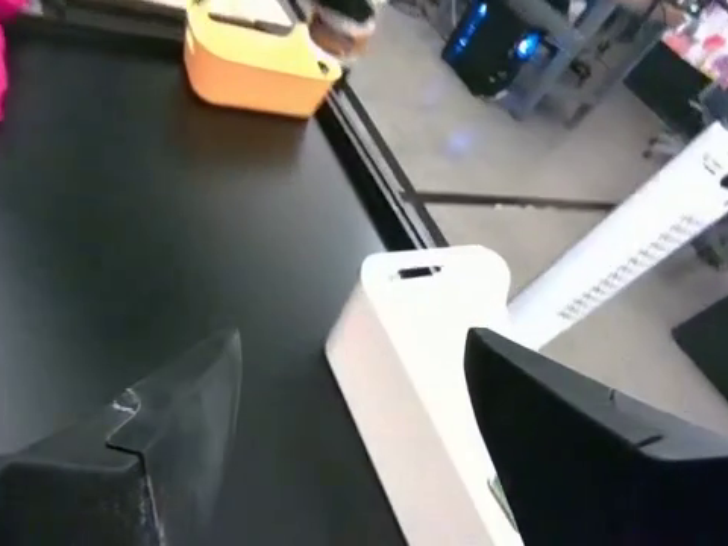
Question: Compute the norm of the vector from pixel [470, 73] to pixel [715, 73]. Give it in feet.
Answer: about 6.4 feet

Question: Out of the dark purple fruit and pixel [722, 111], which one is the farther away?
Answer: not visible

